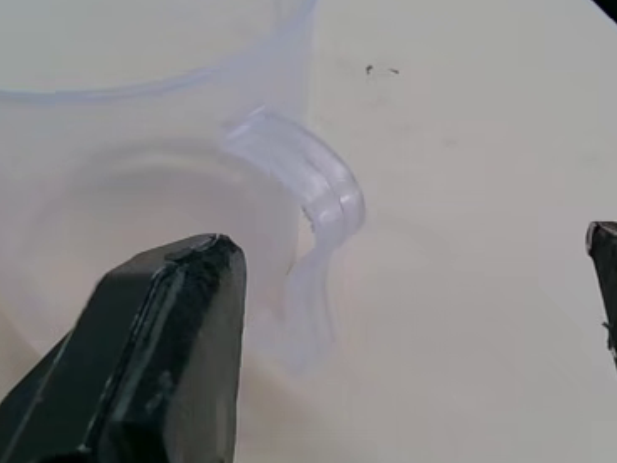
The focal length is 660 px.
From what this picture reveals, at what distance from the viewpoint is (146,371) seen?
62 millimetres

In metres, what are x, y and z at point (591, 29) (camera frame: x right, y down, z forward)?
(0.146, -0.105, 0.329)

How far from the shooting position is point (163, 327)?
0.221 ft

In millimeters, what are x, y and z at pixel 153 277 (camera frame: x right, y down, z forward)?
(-17, 5, 74)

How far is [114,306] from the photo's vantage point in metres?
0.070

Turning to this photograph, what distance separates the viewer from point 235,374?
3.55 inches

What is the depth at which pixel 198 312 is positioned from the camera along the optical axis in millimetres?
74

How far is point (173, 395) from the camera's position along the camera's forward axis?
0.062 meters

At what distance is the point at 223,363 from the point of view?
8.1 centimetres

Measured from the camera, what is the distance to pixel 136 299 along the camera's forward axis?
0.071 m
